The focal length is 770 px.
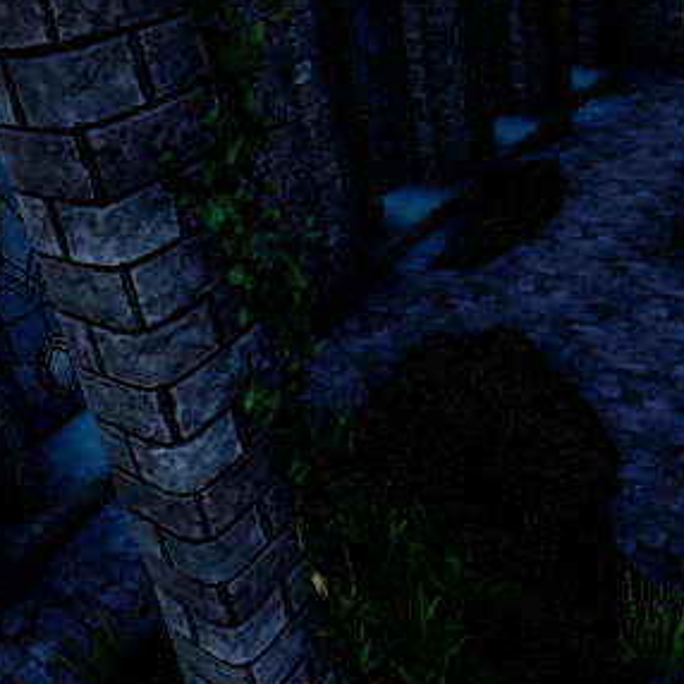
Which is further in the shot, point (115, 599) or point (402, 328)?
point (402, 328)

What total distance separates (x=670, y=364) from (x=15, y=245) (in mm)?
6078

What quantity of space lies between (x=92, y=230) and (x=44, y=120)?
311mm

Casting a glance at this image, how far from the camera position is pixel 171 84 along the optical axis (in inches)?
78.4

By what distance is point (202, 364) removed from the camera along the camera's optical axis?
7.67ft

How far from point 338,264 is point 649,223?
421 cm

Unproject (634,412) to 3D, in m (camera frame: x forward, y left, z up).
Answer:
(7.07, -2.61, -0.56)

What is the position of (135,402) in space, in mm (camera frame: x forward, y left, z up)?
(2334, 620, -162)

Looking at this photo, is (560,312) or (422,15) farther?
(422,15)

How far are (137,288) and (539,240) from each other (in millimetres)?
8667

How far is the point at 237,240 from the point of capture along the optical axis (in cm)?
227

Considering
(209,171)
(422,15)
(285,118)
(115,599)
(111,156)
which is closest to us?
(111,156)

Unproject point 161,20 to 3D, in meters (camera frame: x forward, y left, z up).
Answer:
(1.91, 0.48, 0.86)

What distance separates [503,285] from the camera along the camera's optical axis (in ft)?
30.4

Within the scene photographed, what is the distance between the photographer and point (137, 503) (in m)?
2.69

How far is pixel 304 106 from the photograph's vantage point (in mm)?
7963

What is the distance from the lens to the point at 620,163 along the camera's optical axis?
1174cm

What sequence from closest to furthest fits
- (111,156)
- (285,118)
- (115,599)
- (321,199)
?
(111,156) < (115,599) < (285,118) < (321,199)

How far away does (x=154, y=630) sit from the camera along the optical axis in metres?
5.87

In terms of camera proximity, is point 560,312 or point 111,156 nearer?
point 111,156

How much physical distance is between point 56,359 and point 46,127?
5323mm

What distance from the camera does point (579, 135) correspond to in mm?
13073

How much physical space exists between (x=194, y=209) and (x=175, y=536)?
1138 mm
